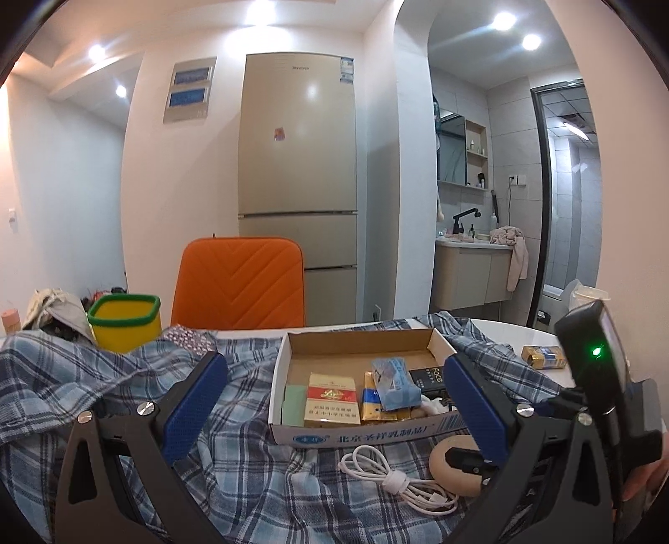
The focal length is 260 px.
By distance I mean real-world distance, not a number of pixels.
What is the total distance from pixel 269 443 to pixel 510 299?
2.179 m

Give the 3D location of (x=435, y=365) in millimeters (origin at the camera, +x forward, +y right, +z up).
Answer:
(357, 157, -131)

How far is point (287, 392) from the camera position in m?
0.296

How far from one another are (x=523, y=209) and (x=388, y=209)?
123.4cm

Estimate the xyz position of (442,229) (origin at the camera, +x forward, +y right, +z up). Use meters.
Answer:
(1.791, 0.826, 0.376)

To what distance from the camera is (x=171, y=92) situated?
1.107 meters

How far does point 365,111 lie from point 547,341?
1694 millimetres

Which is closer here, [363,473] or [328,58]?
[363,473]

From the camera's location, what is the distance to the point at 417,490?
0.155 meters

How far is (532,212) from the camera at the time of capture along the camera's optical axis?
148.9 cm

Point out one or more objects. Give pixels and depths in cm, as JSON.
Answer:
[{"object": "box", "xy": [359, 435], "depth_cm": 21.4}, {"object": "beige refrigerator", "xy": [297, 167], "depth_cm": 100.1}, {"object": "yellow bin", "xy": [125, 320], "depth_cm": 29.6}, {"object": "orange chair", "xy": [240, 285], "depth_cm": 56.1}]

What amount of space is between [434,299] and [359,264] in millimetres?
549

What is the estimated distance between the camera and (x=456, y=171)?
5.565 feet

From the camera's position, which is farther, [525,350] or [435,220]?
[435,220]

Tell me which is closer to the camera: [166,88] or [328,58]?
[328,58]

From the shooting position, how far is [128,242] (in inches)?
50.95

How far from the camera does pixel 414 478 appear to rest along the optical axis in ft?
0.581

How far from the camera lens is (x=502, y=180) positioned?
172.5 cm
